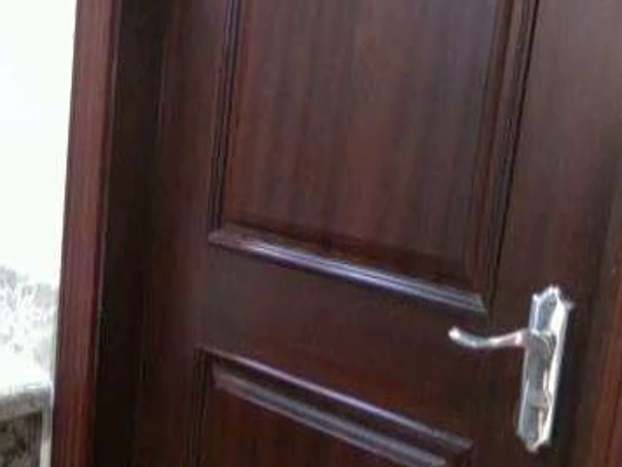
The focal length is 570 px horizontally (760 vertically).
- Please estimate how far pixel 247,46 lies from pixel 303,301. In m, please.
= 0.300
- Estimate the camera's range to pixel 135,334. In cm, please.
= 94.4
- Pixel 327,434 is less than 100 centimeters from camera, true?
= yes
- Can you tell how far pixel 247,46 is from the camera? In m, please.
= 0.876
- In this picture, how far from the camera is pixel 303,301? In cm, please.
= 82.4
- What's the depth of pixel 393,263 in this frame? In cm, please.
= 76.4
